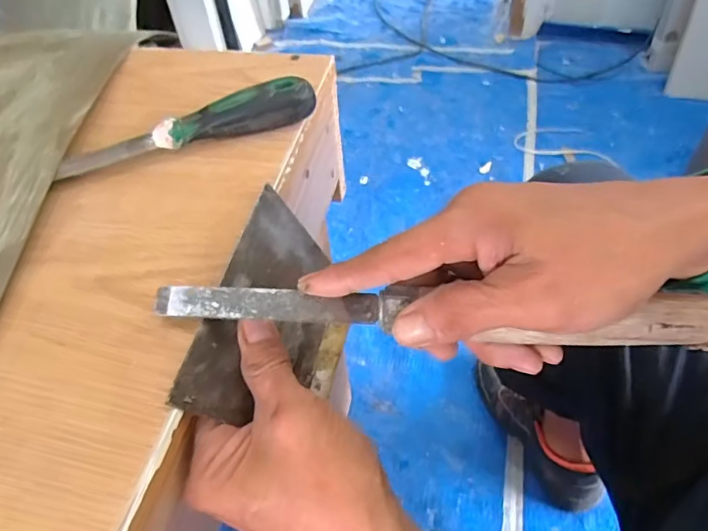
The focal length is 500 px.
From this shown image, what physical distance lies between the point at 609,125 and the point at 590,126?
0.05 meters

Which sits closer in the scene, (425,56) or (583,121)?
(583,121)

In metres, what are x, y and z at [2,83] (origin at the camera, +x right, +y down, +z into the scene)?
(-0.291, -0.151, 0.425)

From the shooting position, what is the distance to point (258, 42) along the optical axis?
1.81 m

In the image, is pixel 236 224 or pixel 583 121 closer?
pixel 236 224

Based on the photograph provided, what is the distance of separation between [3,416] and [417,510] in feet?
2.26

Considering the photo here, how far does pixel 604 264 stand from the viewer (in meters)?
0.21

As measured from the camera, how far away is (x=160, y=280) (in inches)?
11.19

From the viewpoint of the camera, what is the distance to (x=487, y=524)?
754 millimetres

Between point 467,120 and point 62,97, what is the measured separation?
1.23 meters

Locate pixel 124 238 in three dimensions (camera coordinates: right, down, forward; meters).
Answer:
(-0.138, -0.016, 0.308)

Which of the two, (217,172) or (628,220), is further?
(217,172)

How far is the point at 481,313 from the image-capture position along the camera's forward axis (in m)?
0.22

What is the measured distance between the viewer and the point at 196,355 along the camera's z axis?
252mm

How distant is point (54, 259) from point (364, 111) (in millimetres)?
1311

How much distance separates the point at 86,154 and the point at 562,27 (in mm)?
1768

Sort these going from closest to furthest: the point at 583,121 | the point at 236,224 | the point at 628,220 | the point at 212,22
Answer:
the point at 628,220 < the point at 236,224 < the point at 583,121 < the point at 212,22

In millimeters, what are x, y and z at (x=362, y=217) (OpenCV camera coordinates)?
(21, -114, 1211)

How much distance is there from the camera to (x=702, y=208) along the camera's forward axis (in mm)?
225

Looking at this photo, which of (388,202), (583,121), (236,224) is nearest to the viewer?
(236,224)

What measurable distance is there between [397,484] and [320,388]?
1.883ft

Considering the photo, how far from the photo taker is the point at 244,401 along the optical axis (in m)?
0.27

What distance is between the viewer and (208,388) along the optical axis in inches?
9.93
